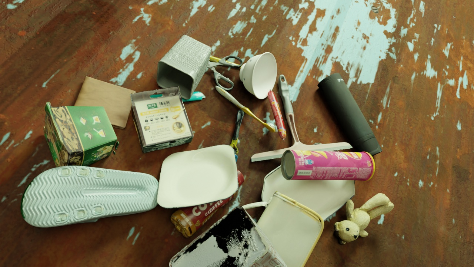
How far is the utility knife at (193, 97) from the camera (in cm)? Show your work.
Edges: (150, 97), (204, 95)
Physical size across the view ~ 12.8 cm
Size in the image = sqrt((204 - 150)**2 + (97 - 95)**2) = 54 px
Focal length ~ 340 px
Distance from the camera = focal length * physical size / size in the image = 340 * 12.8 / 54 = 80.6 cm
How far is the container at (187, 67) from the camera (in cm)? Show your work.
Edges: (189, 36), (163, 88)
Physical size across the view ~ 13.8 cm
Size in the image = sqrt((189 - 163)**2 + (88 - 36)**2) = 58 px
Distance from the camera = focal length * physical size / size in the image = 340 * 13.8 / 58 = 80.9 cm
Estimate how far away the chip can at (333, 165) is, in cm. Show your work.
Edges: (280, 164), (375, 166)
Physical size across the view ~ 22.0 cm
Size in the image = sqrt((375 - 280)**2 + (166 - 164)**2) = 95 px
Distance from the camera = focal length * physical size / size in the image = 340 * 22.0 / 95 = 78.7 cm
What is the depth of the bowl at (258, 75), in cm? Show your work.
Edges: (259, 54), (259, 99)
Physical size across the view ~ 11.7 cm
Size in the image = 99 - 54 = 45 px
Distance from the camera = focal length * physical size / size in the image = 340 * 11.7 / 45 = 88.4 cm
